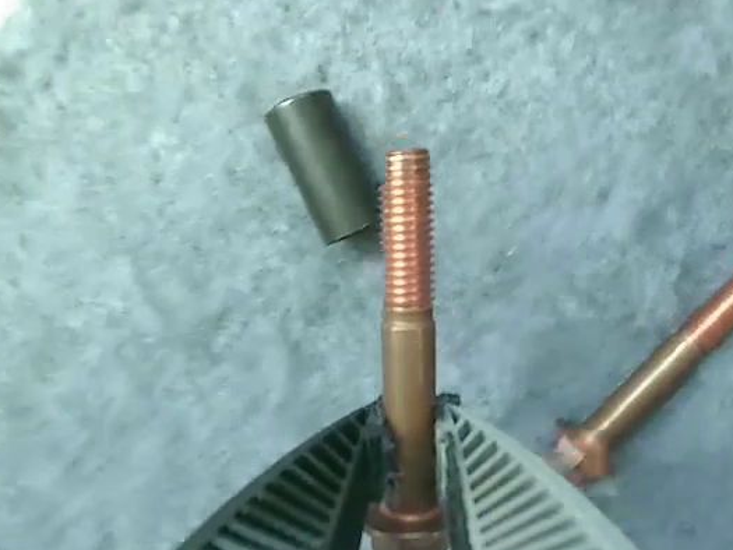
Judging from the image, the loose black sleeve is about 3.4 centimetres long.
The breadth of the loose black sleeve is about 1.6 centimetres.
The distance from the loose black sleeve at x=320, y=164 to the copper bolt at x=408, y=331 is 5.8 centimetres.
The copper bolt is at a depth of 10.9 centimetres.
